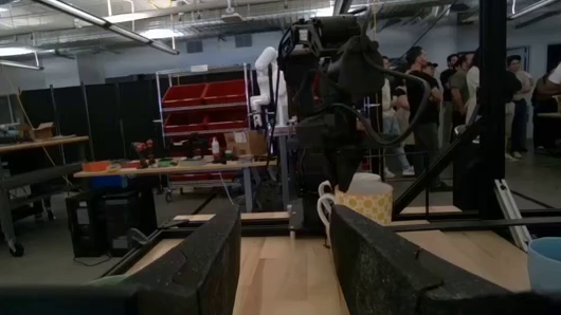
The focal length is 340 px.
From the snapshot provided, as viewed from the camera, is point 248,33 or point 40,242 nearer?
point 40,242

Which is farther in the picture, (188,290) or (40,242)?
(40,242)

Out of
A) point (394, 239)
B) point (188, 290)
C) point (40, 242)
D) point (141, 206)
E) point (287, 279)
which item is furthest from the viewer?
point (40, 242)

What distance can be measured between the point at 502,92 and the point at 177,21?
487.5 centimetres

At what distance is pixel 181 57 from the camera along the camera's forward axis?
507.6cm

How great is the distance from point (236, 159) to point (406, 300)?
270.8 centimetres

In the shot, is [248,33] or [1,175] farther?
[248,33]

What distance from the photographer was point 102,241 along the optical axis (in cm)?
271.2

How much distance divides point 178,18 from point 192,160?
2790 millimetres

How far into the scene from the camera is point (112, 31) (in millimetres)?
4611

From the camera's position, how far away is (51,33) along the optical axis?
467.3cm

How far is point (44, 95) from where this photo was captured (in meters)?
4.313

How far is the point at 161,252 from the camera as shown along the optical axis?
0.717 m

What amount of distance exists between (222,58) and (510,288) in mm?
5053

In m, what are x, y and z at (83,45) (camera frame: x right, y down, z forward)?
(-2.897, -1.638, 4.859)

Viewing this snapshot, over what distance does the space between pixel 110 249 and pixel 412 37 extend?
4.804 meters

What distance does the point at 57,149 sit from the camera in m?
3.506

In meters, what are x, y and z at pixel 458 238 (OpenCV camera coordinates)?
(0.359, 0.164, 0.706)

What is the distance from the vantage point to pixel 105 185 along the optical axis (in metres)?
2.872

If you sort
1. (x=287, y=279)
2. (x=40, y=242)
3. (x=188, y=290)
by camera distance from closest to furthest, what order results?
(x=188, y=290), (x=287, y=279), (x=40, y=242)

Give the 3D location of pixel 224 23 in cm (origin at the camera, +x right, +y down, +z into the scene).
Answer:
(-81.1, -193.6, 494.6)

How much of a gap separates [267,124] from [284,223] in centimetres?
187.6

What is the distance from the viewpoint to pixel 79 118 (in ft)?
13.748
